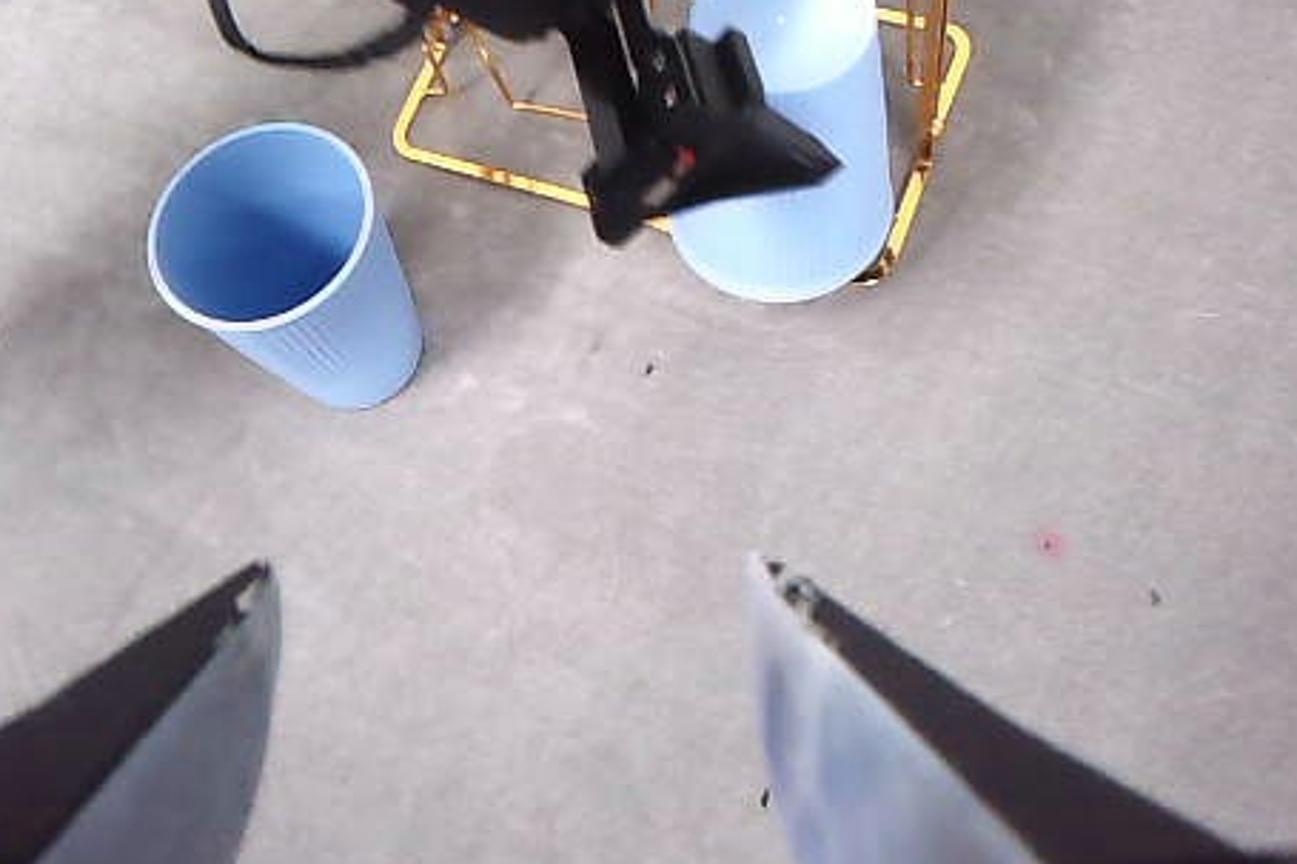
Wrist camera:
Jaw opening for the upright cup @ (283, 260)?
10.9 centimeters.
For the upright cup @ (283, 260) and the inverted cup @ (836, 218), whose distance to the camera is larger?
The upright cup.
